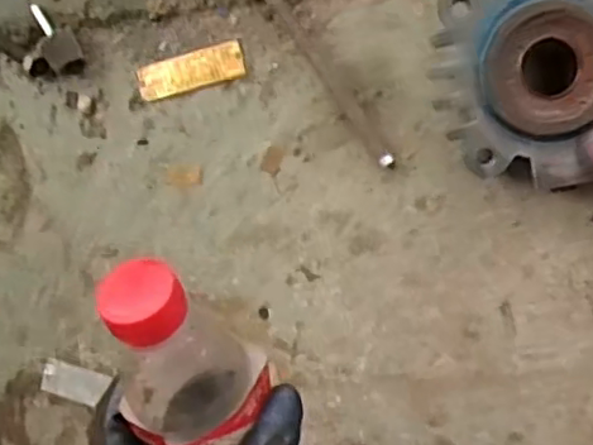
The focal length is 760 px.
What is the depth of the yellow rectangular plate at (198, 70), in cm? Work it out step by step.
Edge pixels: (138, 86), (244, 56)
Real size ≈ 7.7 cm
Apparent size = √((244 − 138)² + (86 − 56)²) = 110 px
Depth = focal length × real size / apparent size = 760 × 7.7 / 110 = 53.2 cm
